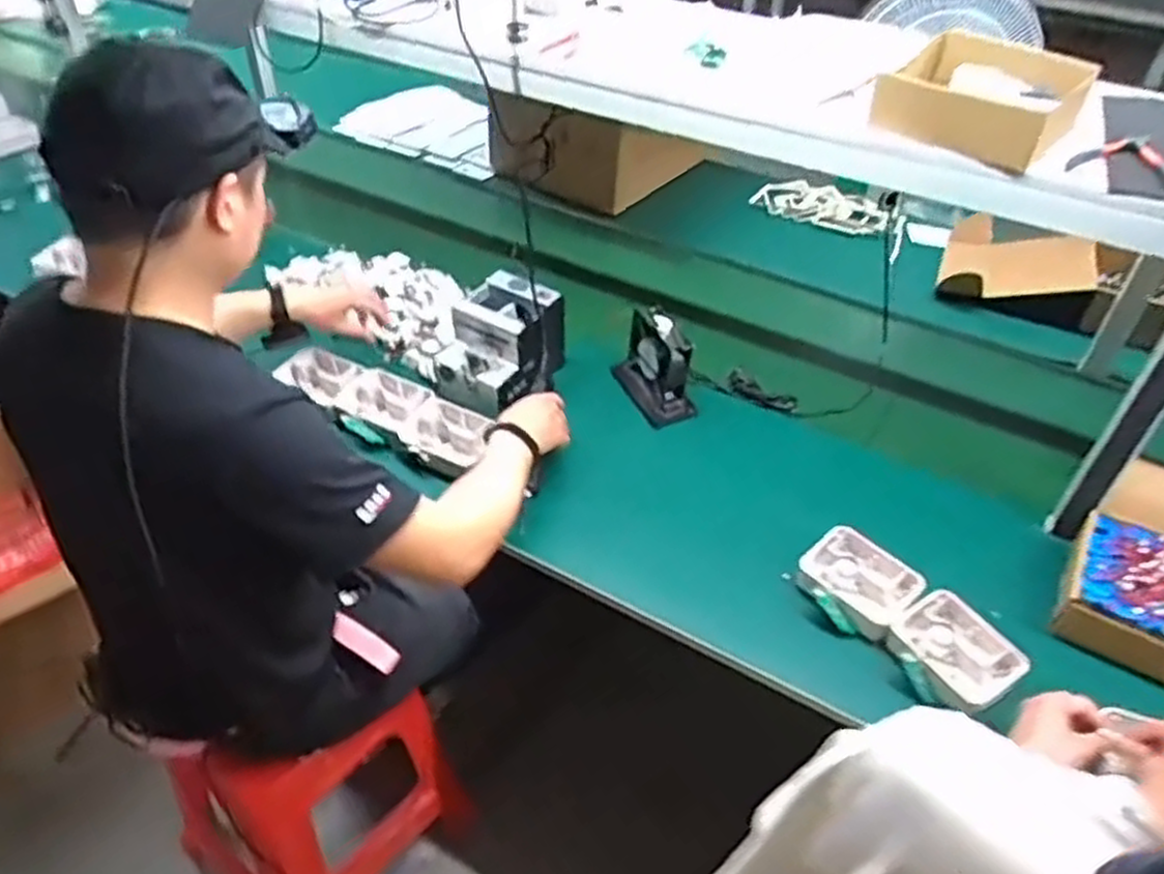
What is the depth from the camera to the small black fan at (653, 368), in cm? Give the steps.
Edge pixels: (655, 307), (655, 428)
Actual span parallel to the image plane: about 19.3 cm
Apparent span = 428 - 307 = 121 px
Focal length: about 830 px
Distance = focal length * actual span / apparent span = 830 * 19.3 / 121 = 132.4 cm
